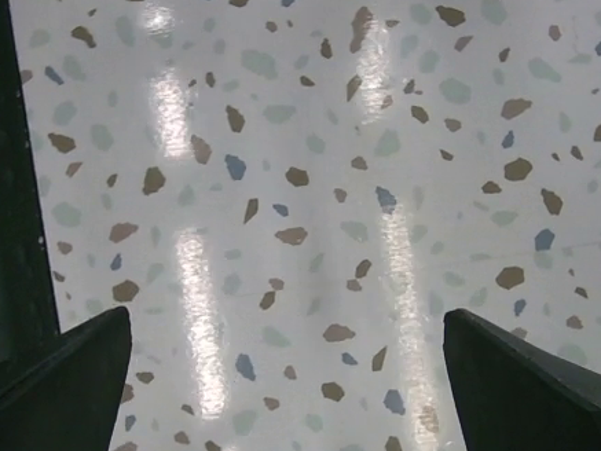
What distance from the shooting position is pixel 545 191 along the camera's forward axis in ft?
1.182

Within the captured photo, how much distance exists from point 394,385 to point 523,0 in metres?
0.269

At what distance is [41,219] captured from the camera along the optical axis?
36.8 cm

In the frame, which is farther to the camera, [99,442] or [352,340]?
[352,340]

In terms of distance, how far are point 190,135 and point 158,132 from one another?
0.071 ft

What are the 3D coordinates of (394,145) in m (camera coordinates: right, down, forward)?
(0.062, -0.053, 0.364)

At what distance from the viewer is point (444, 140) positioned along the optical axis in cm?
36.3

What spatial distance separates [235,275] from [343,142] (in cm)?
11.4

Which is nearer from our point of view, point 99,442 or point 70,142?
point 99,442

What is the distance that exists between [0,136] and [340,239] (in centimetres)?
24.2

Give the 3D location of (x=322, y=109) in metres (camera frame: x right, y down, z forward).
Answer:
(0.014, -0.077, 0.366)

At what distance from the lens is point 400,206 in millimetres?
363

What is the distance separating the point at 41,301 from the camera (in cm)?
36.4

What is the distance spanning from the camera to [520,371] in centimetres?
9.7

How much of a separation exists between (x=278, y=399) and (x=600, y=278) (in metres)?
0.229

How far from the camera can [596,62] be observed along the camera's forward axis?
36.2 cm

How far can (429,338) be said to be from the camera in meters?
0.359

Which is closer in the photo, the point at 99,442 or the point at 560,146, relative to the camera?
the point at 99,442

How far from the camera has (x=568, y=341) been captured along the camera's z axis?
1.170 feet

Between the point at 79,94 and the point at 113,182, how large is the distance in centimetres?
6.5

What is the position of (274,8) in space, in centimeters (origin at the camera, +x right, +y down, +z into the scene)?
(-1.8, -14.5, 36.9)
